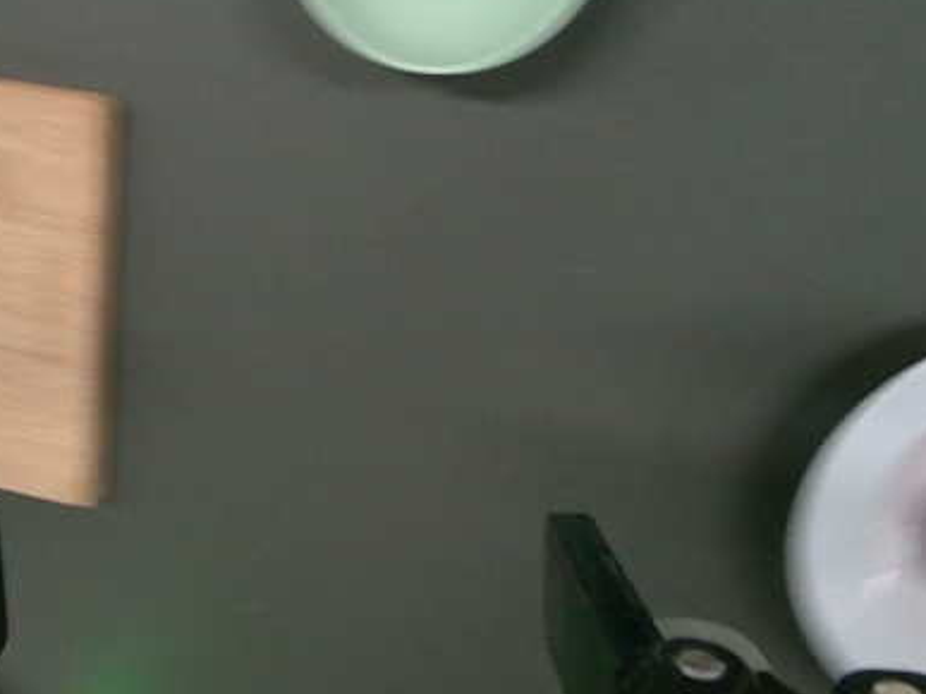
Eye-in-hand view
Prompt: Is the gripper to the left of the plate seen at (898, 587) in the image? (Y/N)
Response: Y.

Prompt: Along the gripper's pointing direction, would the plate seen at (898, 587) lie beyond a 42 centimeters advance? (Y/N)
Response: N.

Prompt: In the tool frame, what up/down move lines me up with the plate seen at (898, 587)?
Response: 13.2 centimeters down.

